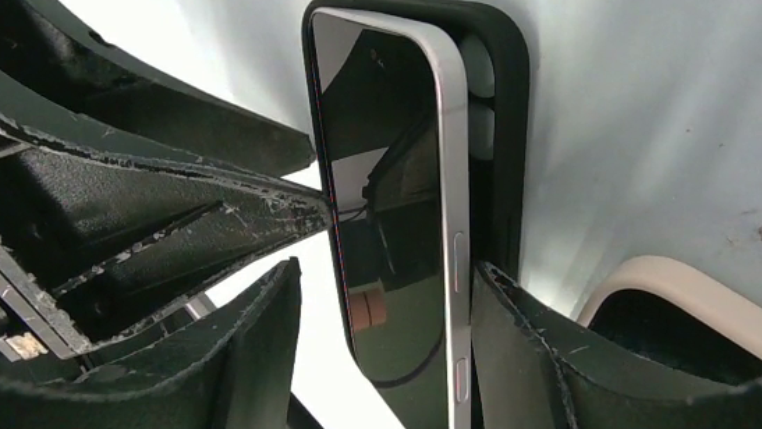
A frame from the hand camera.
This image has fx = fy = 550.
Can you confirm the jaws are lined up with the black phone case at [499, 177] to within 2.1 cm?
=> Nope.
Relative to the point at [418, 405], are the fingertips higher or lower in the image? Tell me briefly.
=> In the image, the fingertips appear higher than the point at [418, 405].
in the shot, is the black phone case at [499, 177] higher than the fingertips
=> Yep.
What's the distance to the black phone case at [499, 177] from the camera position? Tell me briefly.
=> Roughly 12.9 cm.
